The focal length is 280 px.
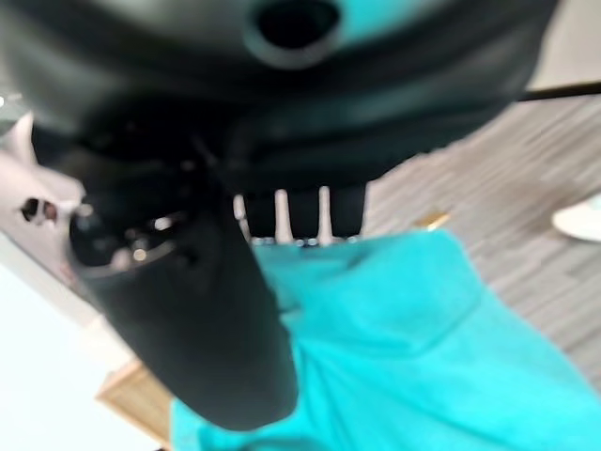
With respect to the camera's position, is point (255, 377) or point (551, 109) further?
point (551, 109)

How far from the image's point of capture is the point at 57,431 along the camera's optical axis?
990 mm

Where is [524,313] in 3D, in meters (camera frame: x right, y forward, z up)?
(0.538, 0.677, -0.186)

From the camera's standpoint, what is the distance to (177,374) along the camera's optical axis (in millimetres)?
75

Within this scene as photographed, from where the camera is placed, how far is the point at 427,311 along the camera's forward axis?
0.14 metres

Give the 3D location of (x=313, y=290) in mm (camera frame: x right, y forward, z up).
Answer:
(6, 118, -23)

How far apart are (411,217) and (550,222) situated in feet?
1.68

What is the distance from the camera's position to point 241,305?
7.4 cm

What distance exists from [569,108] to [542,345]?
148.1 cm

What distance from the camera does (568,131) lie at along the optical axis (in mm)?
1050

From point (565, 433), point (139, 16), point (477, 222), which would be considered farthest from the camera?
point (477, 222)

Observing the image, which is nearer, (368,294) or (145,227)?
(145,227)

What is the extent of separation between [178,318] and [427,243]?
0.12 m

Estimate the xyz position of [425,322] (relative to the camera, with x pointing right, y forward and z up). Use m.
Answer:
(0.059, 0.133, -0.041)

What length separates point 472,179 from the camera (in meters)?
1.20

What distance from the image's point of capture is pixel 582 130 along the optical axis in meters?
1.01

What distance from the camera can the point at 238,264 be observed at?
0.07m

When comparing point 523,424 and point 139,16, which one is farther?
point 523,424

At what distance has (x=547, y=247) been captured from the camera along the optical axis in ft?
2.51

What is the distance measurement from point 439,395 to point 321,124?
16.7 cm

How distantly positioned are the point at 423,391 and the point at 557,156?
4.070 feet

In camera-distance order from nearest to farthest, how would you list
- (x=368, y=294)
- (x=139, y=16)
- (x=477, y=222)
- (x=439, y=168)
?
(x=139, y=16)
(x=368, y=294)
(x=477, y=222)
(x=439, y=168)

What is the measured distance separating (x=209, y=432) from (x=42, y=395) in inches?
49.46
